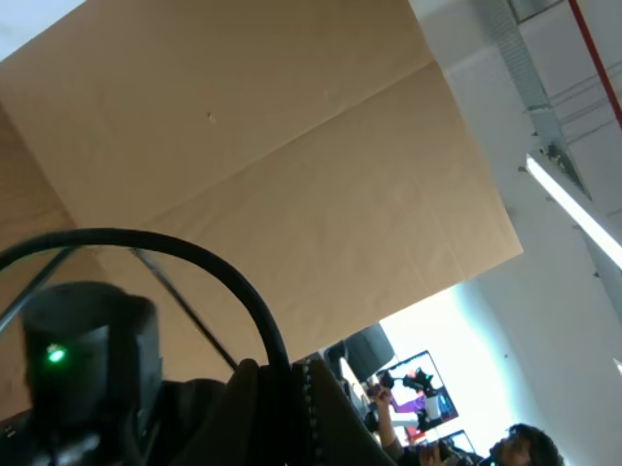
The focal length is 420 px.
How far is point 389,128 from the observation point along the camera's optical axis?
782mm

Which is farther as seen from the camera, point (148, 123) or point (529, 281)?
point (529, 281)

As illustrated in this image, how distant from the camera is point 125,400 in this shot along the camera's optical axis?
0.757 ft

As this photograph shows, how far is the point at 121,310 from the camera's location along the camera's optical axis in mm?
244

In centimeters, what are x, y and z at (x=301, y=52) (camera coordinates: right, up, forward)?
(-1.8, 32.3, 75.2)

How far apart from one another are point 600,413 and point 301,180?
13.994 ft

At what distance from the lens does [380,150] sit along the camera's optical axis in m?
0.790

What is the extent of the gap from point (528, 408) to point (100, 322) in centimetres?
437.1

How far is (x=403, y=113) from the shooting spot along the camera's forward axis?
2.545ft

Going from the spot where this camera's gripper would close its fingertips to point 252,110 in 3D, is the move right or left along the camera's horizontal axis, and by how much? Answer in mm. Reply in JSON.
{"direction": "left", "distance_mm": 103}

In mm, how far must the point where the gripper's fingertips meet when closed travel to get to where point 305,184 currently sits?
720

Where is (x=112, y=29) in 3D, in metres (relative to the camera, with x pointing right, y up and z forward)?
(-0.368, 0.378, 0.751)

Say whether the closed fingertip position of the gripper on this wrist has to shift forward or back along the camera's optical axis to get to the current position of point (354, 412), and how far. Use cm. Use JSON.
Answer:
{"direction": "back", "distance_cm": 2.5}

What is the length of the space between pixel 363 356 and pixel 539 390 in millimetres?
1687

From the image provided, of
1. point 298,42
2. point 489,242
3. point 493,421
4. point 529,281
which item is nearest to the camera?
point 298,42

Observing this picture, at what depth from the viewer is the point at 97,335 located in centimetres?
22.2

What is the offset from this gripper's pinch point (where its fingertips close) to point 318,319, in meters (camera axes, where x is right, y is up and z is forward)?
(0.020, -0.141, 0.763)

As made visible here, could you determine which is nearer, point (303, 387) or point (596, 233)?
point (303, 387)

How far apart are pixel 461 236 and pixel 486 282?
3026 mm

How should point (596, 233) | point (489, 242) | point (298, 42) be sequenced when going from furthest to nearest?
point (596, 233) > point (489, 242) > point (298, 42)

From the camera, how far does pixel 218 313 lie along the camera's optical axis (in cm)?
86.1

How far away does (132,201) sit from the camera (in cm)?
81.5

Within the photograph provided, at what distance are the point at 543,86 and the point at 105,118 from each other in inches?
117.95

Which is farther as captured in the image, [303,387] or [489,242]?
[489,242]

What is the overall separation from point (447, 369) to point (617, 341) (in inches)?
54.84

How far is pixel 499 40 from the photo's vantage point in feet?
10.322

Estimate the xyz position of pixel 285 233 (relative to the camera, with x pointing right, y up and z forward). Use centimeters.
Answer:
(-5.0, -0.1, 82.5)
